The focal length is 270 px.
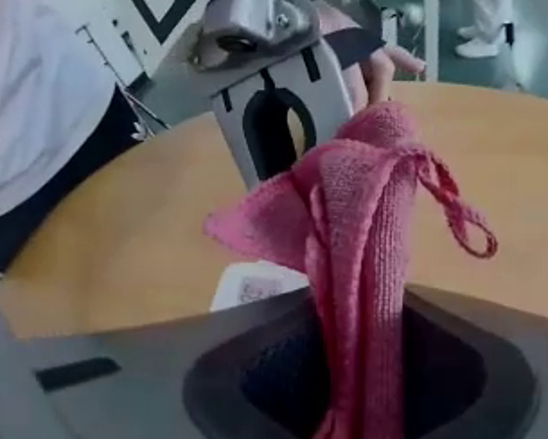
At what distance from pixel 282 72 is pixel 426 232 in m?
0.126

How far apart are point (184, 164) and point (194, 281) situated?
12.6 cm

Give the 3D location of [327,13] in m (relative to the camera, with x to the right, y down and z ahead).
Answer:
(0.019, -0.094, 0.102)

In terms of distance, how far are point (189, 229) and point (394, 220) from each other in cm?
19.0

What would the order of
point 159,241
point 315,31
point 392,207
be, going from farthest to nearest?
1. point 159,241
2. point 315,31
3. point 392,207

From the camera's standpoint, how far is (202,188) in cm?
25.6

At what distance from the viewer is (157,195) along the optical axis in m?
0.276

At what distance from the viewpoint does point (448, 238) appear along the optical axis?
144mm

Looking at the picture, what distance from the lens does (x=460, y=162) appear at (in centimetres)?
16.0

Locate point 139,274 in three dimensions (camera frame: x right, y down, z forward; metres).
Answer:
(-0.112, 0.047, 0.236)

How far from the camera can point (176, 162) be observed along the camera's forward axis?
11.42 inches

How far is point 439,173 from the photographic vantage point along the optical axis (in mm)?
79

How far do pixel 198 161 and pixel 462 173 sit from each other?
240 mm

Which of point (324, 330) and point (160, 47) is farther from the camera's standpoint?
point (160, 47)

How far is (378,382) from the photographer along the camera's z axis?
0.269 ft

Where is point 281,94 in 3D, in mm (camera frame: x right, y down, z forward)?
(1, -63, 132)

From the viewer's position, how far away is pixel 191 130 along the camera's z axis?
1.024 ft

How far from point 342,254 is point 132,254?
8.83 inches

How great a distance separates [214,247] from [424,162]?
0.171m

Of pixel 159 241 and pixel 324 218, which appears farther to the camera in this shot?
pixel 159 241

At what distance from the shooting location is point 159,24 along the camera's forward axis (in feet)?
0.367

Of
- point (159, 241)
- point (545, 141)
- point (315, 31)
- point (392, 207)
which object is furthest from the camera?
point (159, 241)

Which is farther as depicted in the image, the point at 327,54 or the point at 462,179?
the point at 462,179
